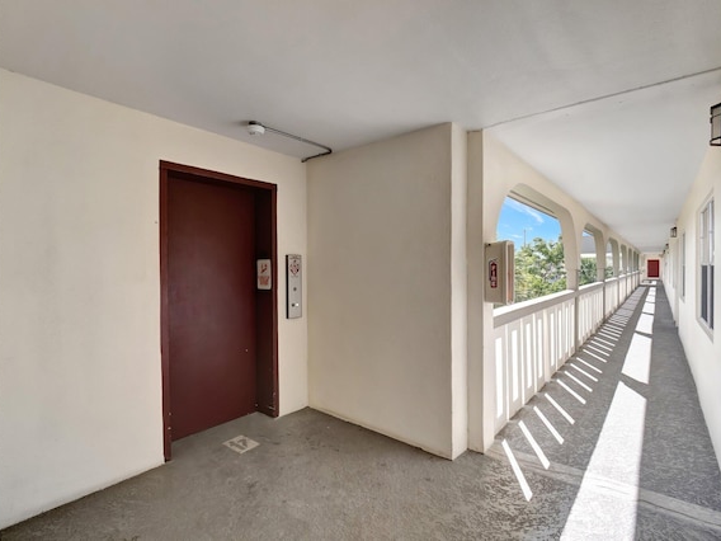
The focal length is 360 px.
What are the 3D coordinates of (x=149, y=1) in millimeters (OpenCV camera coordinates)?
(-862, -1098, 1504)

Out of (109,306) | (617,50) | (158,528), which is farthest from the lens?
(109,306)

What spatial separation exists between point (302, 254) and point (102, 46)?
2277 millimetres

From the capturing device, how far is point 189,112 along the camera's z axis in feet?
8.53

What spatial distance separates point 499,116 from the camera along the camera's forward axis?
2592 millimetres

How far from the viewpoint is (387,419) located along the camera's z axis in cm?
314

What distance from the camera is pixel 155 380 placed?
106 inches

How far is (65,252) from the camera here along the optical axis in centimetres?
230

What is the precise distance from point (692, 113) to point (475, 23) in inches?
80.9

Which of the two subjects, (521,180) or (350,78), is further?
(521,180)

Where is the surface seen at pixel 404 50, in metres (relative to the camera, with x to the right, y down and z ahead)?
(0.22, -1.10, 1.81)

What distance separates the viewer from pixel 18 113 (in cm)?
213

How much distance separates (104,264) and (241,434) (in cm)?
178

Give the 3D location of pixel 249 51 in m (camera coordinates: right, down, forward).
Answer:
(-0.56, -1.10, 1.84)

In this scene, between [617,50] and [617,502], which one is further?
[617,502]

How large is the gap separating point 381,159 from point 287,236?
121 cm

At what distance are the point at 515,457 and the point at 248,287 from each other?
2768 millimetres

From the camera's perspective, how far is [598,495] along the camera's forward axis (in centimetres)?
226

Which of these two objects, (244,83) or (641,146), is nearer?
(244,83)

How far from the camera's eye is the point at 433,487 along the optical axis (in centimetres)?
241

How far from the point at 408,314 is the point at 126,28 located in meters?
2.45

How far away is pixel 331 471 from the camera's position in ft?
8.60

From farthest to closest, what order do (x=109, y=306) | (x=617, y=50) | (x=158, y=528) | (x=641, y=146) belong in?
(x=641, y=146) → (x=109, y=306) → (x=158, y=528) → (x=617, y=50)
